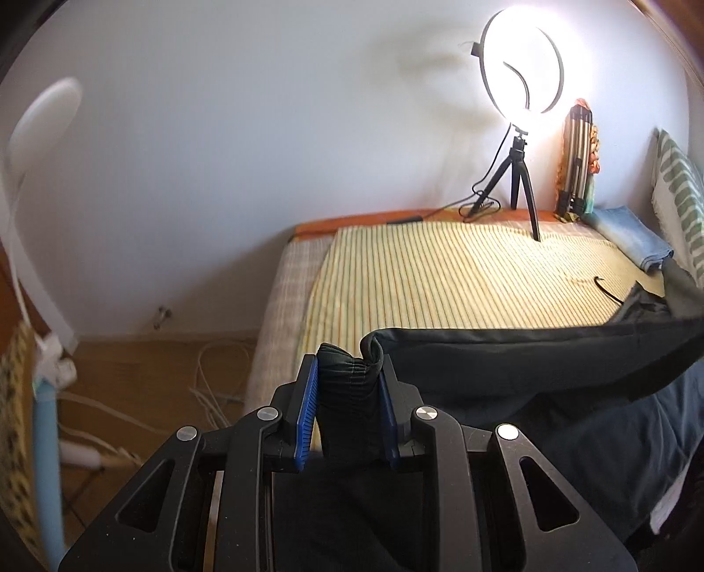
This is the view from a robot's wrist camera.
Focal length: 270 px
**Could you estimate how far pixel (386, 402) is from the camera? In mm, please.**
85 millimetres.

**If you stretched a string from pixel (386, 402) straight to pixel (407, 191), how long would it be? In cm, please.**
52.6 centimetres.

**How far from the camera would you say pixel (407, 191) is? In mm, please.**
536 millimetres.

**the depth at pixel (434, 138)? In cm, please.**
46.3 centimetres.

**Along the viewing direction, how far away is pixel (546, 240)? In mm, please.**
425 millimetres.

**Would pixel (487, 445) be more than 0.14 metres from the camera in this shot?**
No.

